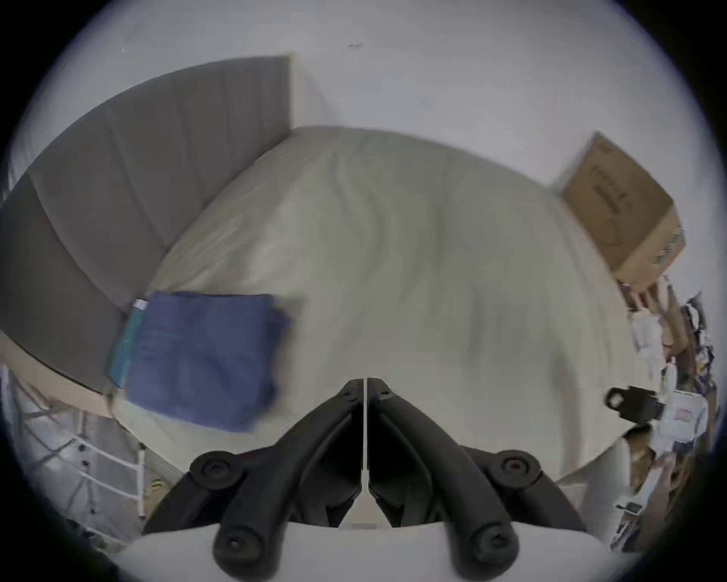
### Please tell me the depth of the surface at (484, 320) as seen from the camera. (in centimetres)
It's 31.9 centimeters away.

### Estimate depth: the surface at (340, 376). (in centimetres)
Approximately 25.0 centimeters.

### Where in the image can you see a folded blue shirt? Write "none" for anything that's not in the picture.
(204, 355)

